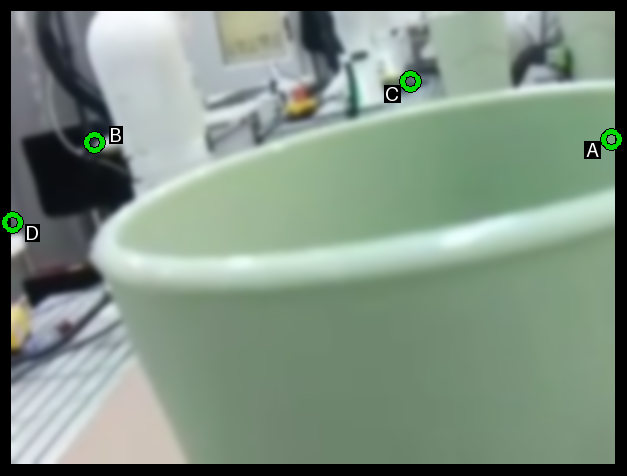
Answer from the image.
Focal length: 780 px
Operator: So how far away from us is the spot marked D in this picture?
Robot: It's about 4648 millimeters away.
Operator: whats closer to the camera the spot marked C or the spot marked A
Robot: The spot marked A is nearer the lens.
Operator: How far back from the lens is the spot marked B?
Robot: Close to 2827 millimeters.
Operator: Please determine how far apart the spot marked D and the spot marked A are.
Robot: Around 4940 millimeters, point to point.
